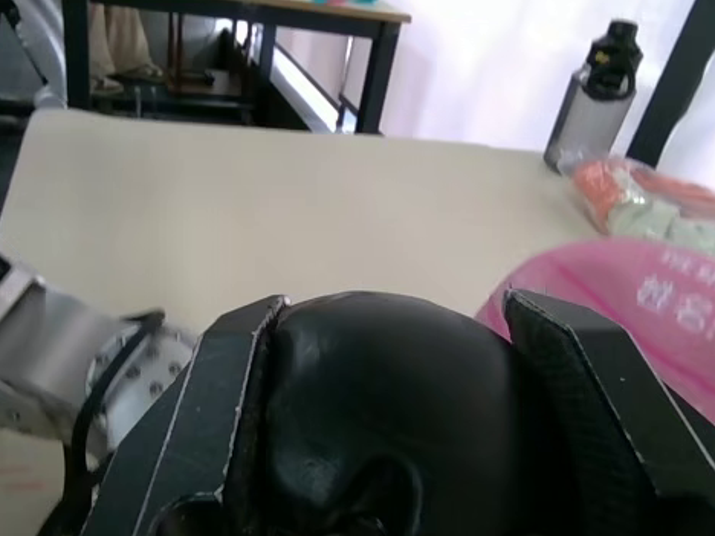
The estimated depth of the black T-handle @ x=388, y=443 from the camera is 6.5 cm.
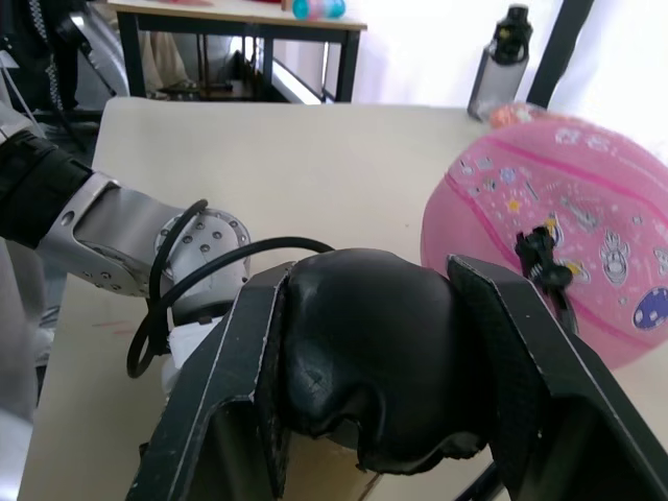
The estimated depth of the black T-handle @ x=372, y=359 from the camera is 6.5 cm.
